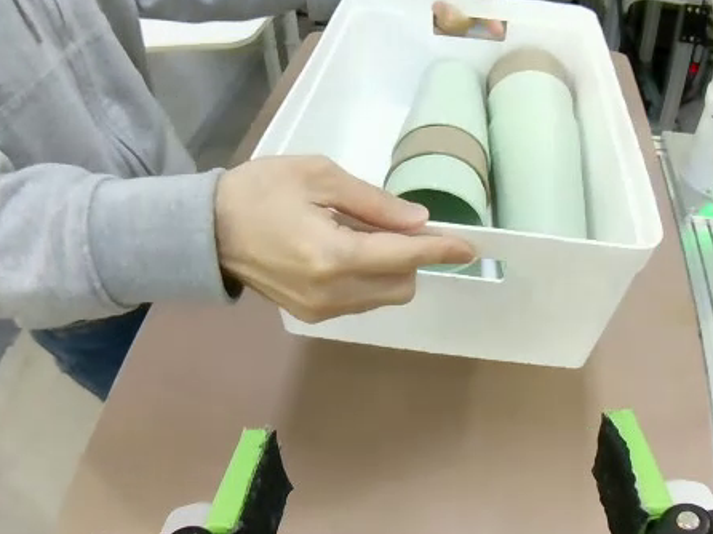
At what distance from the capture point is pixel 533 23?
53.3 cm

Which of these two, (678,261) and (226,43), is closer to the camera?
(678,261)

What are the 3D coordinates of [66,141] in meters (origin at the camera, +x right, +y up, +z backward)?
(-0.284, 0.121, -0.510)

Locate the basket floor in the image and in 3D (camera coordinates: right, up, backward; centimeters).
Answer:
(469, 47), at (11.3, 22.3, -55.3)

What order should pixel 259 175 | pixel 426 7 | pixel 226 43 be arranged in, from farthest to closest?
pixel 226 43, pixel 426 7, pixel 259 175

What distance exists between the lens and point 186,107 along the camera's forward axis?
226.3 centimetres

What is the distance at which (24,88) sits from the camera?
452 mm

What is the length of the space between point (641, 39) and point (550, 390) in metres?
2.359

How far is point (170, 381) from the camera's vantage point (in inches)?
22.31

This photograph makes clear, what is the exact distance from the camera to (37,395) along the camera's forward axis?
160.7cm

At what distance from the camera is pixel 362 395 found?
53.9 cm

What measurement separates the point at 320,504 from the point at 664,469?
30.9 centimetres

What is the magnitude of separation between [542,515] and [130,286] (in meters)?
0.369

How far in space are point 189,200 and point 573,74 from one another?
410 mm

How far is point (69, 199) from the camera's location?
1.010ft

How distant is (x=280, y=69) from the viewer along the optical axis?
1440mm

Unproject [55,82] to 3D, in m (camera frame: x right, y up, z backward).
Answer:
(-0.286, 0.173, -0.479)

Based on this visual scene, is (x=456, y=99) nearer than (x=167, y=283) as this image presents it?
No
